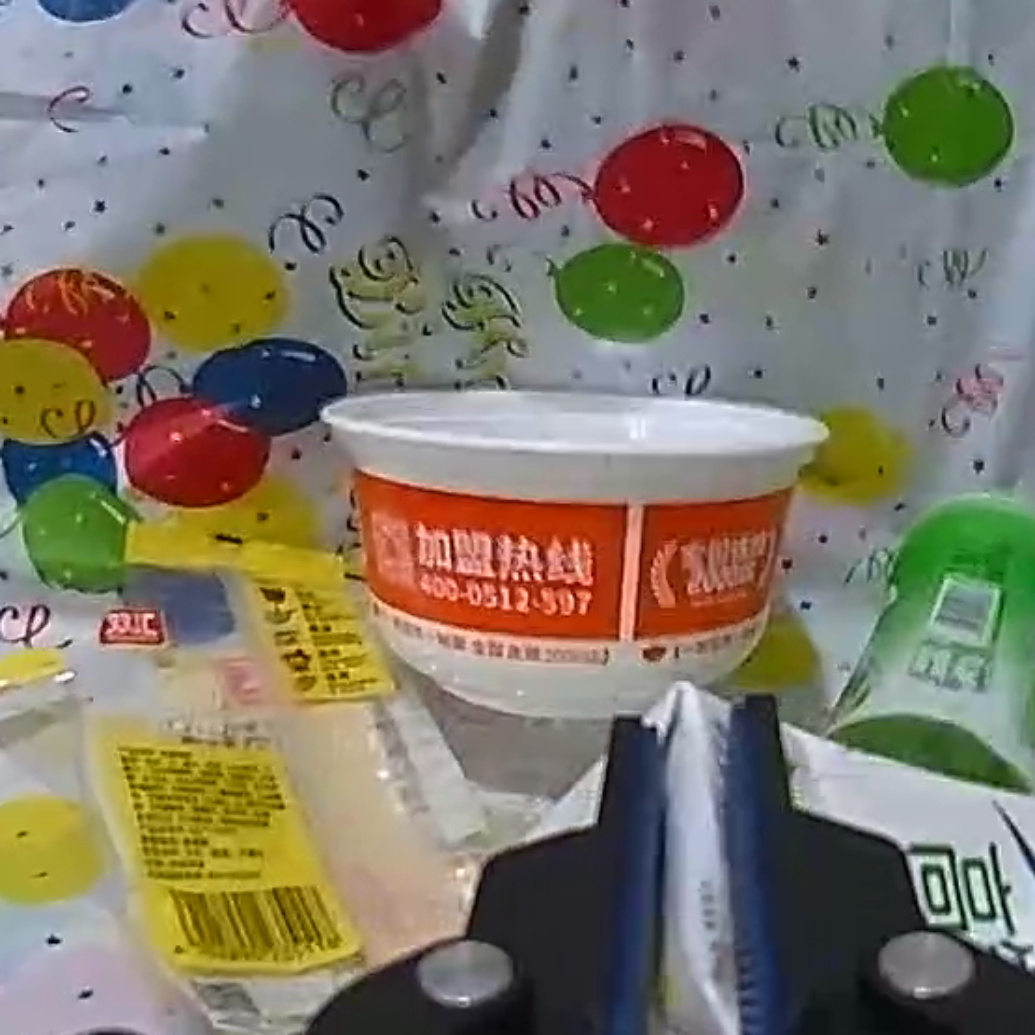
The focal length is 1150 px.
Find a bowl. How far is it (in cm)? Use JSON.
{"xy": [560, 556], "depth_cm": 27.7}
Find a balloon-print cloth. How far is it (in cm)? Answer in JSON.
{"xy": [187, 69], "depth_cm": 30.5}
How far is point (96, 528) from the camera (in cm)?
35.8
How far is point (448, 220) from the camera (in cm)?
35.3
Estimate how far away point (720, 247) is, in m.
0.378
